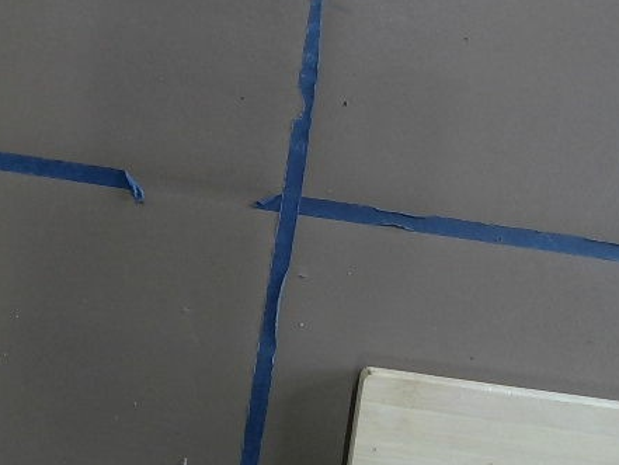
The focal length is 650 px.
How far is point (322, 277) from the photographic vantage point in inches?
13.84

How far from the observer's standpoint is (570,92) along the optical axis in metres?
0.35

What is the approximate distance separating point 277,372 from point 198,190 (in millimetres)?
107

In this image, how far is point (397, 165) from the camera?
35.2 centimetres

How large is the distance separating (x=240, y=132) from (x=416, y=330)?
0.470 feet

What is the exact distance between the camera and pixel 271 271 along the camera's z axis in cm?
35.1

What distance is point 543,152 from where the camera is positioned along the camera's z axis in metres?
0.35

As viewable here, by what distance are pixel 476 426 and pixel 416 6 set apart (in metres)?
0.23

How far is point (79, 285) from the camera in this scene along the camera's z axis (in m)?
0.35

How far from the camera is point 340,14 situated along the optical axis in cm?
35.1

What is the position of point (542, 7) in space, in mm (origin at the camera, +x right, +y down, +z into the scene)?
(126, -122, 353)

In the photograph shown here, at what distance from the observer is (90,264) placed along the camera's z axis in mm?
350

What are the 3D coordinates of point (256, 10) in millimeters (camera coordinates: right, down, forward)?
(-29, -120, 350)

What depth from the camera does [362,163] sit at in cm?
35.2

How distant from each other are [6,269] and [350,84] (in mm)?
211

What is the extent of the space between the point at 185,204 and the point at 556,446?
233 millimetres

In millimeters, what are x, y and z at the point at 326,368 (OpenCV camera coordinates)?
(9, 74, 351)

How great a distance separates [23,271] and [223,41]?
165 millimetres
